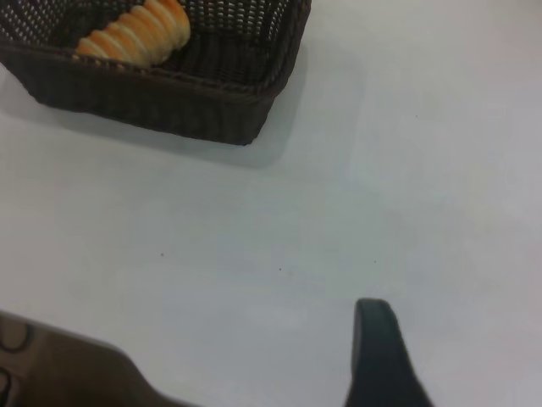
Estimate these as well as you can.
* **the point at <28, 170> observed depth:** 20 inches
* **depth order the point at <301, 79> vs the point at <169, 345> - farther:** the point at <301, 79>
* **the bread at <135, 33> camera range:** 19 inches
